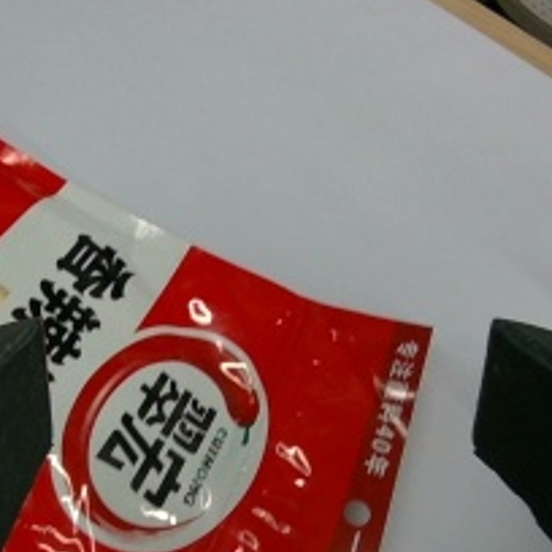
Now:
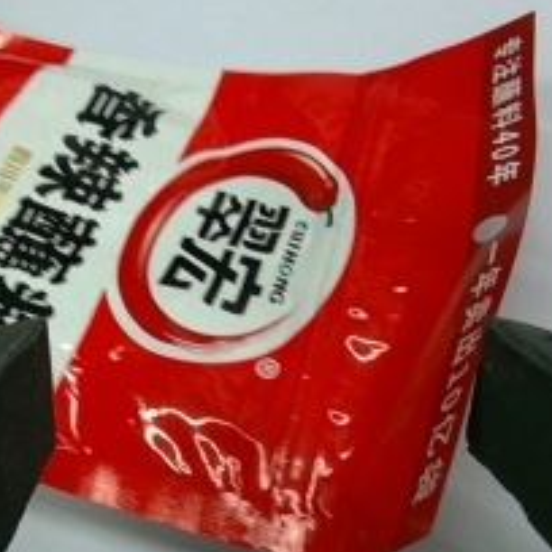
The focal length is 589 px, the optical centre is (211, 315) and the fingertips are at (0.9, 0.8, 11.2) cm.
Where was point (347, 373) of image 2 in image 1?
out of view
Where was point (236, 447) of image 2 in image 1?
out of view
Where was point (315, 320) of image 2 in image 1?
[215, 531]
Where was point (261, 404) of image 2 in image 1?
out of view
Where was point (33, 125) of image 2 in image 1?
[17, 263]
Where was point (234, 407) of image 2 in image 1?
out of view
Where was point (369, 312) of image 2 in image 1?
[259, 540]
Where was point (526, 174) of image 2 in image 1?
[390, 477]
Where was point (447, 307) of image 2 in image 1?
out of view
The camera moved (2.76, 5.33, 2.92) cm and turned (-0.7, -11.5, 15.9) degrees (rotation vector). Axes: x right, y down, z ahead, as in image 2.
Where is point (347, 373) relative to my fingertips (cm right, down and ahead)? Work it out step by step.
Same point in image 1: out of view, so can't triangulate
Estimated depth ~ 13.0 cm
Right of the camera = (x - centre x) * depth / focal length = (347 - 211) * 13.0 / 589 = 3.0 cm
Down from the camera = (y - centre y) * depth / focal length = (373 - 315) * 13.0 / 589 = 1.3 cm
From the fingertips = (right, down, depth) - fingertips = (3.0, 1.3, 13.0) - (0.9, 0.8, 11.2) = (2.1, 0.5, 1.8) cm
If I closed now, would that point be between the fingertips? no
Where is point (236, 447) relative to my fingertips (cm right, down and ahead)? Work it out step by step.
Same point in image 1: out of view, so can't triangulate
Estimated depth ~ 12.5 cm
Right of the camera = (x - centre x) * depth / focal length = (236 - 211) * 12.5 / 589 = 0.5 cm
Down from the camera = (y - centre y) * depth / focal length = (447 - 315) * 12.5 / 589 = 2.8 cm
From the fingertips = (right, down, depth) - fingertips = (0.5, 2.8, 12.5) - (0.9, 0.8, 11.2) = (-0.4, 2.0, 1.3) cm
If I closed now, would that point be between the fingertips? no
